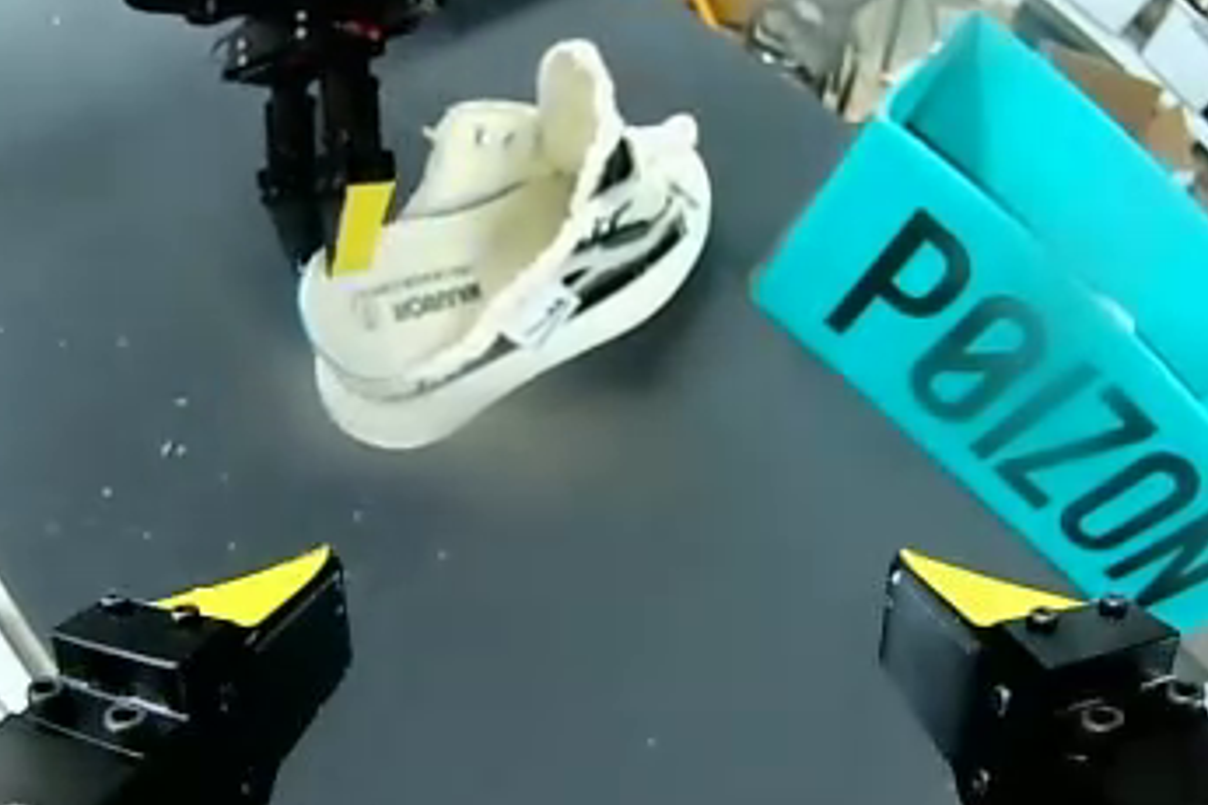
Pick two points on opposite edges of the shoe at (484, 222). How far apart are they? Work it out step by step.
Physical size ≈ 12.7 cm
Opposite edges: (431, 133), (566, 358)
Apparent size = √((566 - 431)² + (358 - 133)²) = 262 px
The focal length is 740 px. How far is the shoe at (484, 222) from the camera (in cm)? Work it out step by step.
Distance from the camera = focal length × physical size / apparent size = 740 × 12.7 / 262 = 35.9 cm
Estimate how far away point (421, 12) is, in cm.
25.7
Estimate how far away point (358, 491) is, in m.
0.31
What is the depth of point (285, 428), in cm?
31.6
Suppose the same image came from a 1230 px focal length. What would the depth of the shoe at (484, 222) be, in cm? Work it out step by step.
Distance from the camera = focal length × physical size / apparent size = 1230 × 12.7 / 262 = 59.6 cm
